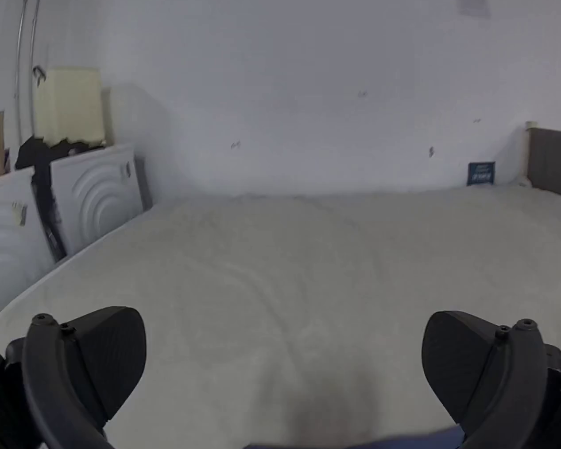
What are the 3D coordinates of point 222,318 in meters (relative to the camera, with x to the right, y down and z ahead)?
(-0.111, 0.183, 0.463)

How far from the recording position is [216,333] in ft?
1.404

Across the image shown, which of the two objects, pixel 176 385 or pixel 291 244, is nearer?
pixel 176 385

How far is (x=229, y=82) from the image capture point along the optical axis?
3.604 feet

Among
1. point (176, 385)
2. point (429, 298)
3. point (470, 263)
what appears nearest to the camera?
point (176, 385)

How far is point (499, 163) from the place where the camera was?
966mm

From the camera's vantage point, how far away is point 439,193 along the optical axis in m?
0.970

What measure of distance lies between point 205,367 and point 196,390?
0.046 metres

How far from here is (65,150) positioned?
0.835m

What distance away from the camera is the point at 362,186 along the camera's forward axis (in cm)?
116.9

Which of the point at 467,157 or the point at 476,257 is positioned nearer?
the point at 476,257

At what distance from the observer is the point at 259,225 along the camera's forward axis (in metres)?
0.865

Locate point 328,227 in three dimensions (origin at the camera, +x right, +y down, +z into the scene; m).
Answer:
(0.154, 0.012, 0.802)

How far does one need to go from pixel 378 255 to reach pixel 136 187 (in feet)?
4.203

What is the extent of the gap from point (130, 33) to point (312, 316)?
5.737 ft

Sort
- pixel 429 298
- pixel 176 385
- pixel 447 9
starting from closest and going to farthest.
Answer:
pixel 176 385
pixel 429 298
pixel 447 9

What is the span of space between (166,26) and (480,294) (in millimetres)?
1746

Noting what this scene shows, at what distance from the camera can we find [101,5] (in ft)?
3.225

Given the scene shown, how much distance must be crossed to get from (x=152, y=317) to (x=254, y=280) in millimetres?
240

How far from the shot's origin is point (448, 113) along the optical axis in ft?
3.093

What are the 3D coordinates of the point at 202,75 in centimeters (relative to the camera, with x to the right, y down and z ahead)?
(-41.6, -75.8, 110.6)

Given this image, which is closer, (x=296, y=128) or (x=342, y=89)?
(x=342, y=89)

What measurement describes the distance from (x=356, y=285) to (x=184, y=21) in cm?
147.1
